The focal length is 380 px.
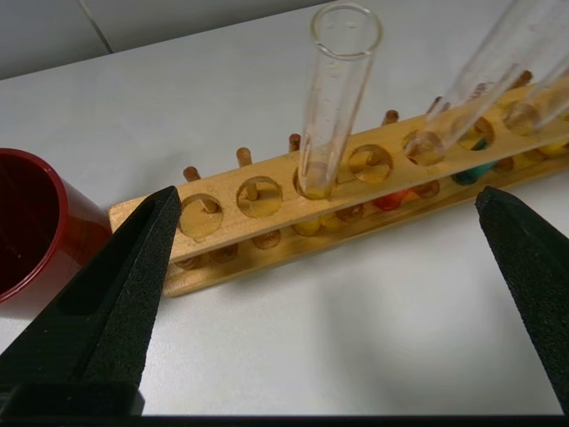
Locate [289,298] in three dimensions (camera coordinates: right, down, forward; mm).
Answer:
(4, 57, 257)

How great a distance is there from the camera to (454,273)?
0.852 feet

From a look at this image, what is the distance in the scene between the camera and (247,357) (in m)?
0.24

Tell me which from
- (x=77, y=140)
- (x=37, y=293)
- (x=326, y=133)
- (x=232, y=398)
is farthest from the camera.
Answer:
(x=77, y=140)

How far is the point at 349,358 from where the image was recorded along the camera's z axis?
24.3cm

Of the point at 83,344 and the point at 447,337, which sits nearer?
the point at 83,344

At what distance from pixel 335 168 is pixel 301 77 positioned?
18.3 centimetres

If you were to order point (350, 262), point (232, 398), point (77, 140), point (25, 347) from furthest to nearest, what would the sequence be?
1. point (77, 140)
2. point (350, 262)
3. point (232, 398)
4. point (25, 347)

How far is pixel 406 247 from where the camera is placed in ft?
0.88

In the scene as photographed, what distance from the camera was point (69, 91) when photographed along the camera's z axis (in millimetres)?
318

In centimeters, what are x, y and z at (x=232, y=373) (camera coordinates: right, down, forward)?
(-3.2, 10.1, 24.2)

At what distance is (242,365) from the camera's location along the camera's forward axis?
0.800ft

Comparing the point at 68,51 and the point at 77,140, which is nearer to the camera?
the point at 77,140

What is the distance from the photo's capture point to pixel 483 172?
0.25 meters

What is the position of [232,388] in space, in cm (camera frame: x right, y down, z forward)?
(-3.2, 10.9, 23.9)

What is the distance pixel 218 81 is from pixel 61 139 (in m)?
0.13

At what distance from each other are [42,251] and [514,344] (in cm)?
31.7

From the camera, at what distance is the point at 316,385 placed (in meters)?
0.24

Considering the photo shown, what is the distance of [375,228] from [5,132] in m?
0.29

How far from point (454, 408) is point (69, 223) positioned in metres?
0.24

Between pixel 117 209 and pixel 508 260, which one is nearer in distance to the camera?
pixel 508 260

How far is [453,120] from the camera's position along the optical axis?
0.18m

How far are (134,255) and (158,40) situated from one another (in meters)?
0.31
